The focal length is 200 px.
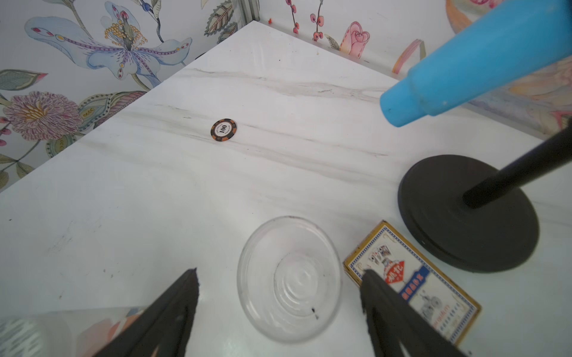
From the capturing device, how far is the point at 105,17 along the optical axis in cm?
34.2

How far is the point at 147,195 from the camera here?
0.884 feet

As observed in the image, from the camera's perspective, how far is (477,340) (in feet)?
0.521

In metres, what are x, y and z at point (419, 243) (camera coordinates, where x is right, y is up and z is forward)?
(0.137, -0.066, 0.195)

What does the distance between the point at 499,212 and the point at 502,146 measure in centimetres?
10.1

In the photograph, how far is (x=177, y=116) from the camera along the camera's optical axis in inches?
13.27

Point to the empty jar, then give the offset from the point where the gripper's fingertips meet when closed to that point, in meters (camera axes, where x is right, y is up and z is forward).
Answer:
(289, 278), offset (0.009, -0.049, 0.103)

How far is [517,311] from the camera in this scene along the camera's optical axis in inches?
6.46

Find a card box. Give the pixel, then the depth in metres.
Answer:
(411, 287), 0.166 metres

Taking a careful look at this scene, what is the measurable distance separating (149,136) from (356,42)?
388 mm

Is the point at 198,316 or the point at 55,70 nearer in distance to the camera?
the point at 198,316

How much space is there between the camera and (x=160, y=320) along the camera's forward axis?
67 millimetres

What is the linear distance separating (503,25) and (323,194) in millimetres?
178

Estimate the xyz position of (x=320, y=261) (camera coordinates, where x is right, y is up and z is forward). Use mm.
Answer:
(41, -85, 201)

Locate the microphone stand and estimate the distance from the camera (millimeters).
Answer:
(464, 216), 187 millimeters

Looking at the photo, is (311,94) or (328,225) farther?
(311,94)

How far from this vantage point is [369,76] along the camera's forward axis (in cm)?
32.2

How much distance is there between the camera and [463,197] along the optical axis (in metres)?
0.193

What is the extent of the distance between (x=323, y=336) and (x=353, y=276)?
0.055 meters

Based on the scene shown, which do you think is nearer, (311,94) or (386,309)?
(386,309)

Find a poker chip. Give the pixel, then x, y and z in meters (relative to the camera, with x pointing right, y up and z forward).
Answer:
(222, 130), at (-0.087, 0.059, 0.308)
